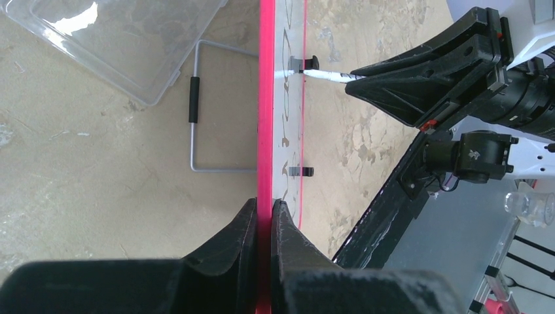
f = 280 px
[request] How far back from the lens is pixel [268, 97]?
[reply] Around 11.2 cm.
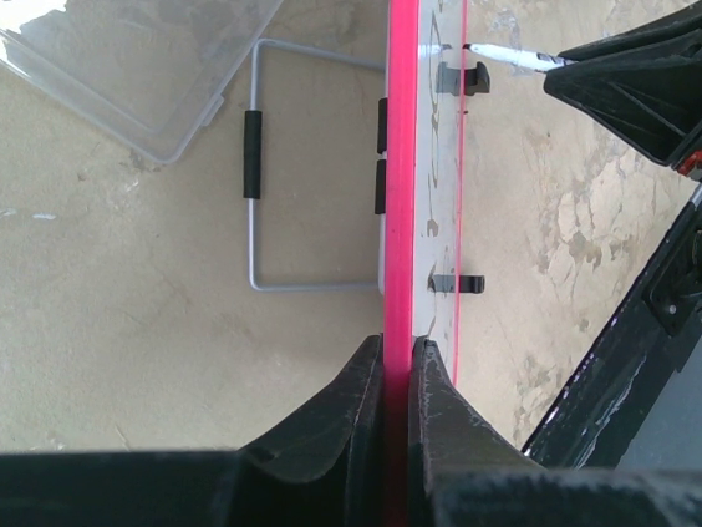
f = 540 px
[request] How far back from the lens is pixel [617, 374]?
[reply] Around 49.5 cm.
